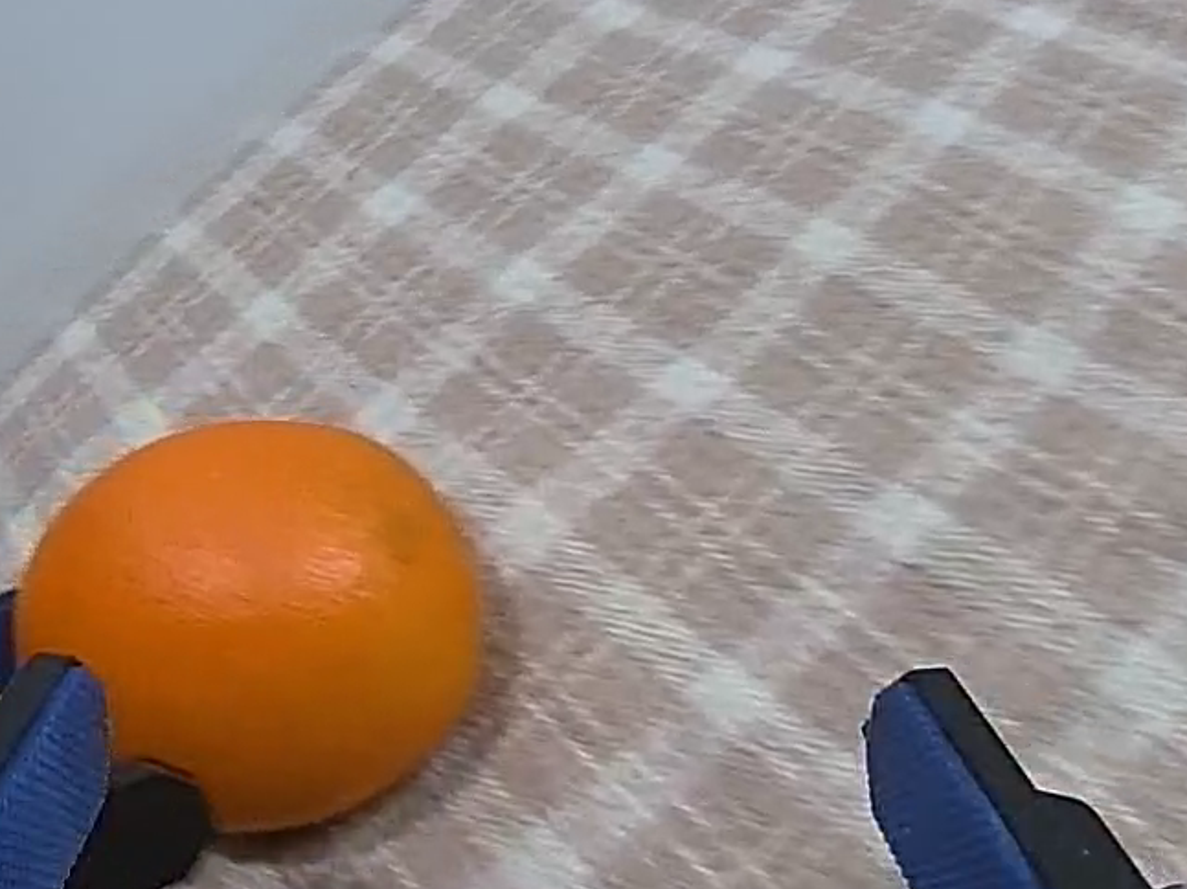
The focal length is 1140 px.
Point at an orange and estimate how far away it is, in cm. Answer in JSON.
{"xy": [263, 588], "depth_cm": 14.9}
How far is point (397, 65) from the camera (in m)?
0.299
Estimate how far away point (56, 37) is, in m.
0.269
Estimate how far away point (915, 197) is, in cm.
20.2
